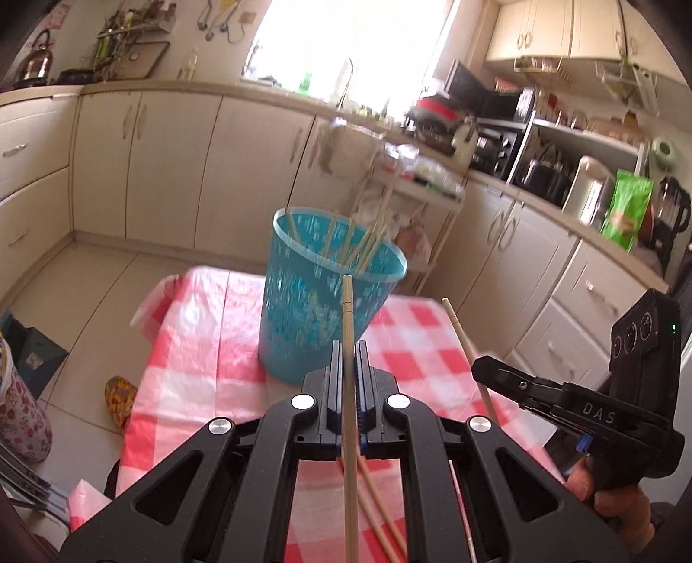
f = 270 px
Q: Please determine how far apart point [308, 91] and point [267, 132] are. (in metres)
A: 0.656 m.
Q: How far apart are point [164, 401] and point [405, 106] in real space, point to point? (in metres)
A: 1.823 m.
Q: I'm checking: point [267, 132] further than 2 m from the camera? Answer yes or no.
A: No.
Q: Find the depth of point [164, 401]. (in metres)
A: 0.186 m.
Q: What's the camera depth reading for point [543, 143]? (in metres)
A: 0.979 m.
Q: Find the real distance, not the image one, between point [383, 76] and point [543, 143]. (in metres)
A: 1.034 m.
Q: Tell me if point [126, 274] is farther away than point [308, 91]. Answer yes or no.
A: No.
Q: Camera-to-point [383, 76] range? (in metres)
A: 1.308 m.
